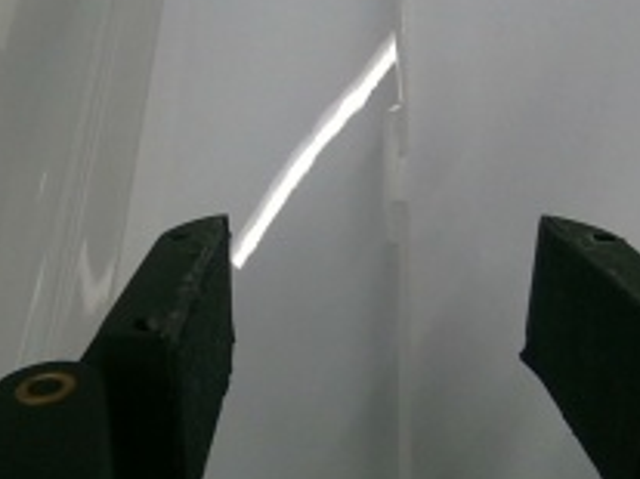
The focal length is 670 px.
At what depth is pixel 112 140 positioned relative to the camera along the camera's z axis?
0.595 ft

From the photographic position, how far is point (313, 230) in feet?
0.524

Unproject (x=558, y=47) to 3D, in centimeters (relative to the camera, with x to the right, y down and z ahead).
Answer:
(5.9, -4.8, 16.5)

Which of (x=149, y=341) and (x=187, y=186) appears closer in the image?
(x=149, y=341)

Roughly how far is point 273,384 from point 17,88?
0.119m

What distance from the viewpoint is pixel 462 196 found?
0.155 meters

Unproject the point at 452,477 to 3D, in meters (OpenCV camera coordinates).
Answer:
(0.026, 0.047, 0.134)

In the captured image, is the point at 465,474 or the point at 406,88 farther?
the point at 406,88

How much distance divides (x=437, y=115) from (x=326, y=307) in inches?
2.16

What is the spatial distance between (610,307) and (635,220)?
0.073 m

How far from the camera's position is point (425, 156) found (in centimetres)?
16.1

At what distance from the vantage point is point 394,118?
0.546ft

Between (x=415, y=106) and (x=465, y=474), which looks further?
(x=415, y=106)

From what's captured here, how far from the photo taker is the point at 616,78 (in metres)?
0.159

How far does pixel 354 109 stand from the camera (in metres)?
0.170

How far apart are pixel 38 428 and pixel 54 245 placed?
119 millimetres

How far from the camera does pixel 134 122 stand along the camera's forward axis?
182 millimetres

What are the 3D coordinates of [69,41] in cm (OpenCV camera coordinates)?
(-7.4, -5.9, 19.8)

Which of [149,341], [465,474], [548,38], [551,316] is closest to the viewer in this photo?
[149,341]

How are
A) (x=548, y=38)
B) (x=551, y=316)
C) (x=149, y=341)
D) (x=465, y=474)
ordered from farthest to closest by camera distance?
(x=548, y=38), (x=465, y=474), (x=551, y=316), (x=149, y=341)

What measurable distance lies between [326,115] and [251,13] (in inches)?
1.66

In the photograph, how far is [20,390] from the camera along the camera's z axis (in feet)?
0.224

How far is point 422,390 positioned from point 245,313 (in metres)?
0.043
